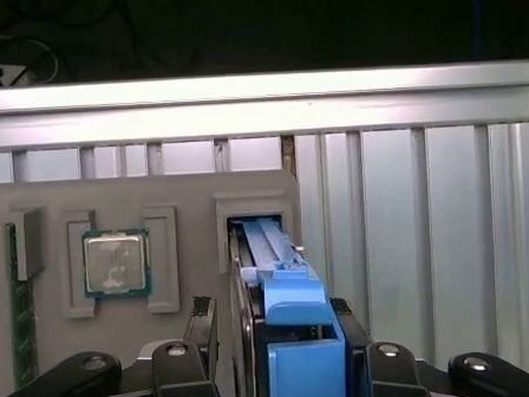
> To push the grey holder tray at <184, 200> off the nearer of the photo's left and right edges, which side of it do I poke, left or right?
right
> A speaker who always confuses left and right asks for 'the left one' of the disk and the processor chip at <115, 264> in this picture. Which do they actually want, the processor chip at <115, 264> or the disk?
the disk
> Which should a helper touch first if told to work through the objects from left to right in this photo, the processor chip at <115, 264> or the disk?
the processor chip
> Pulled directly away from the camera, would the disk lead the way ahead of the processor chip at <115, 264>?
no
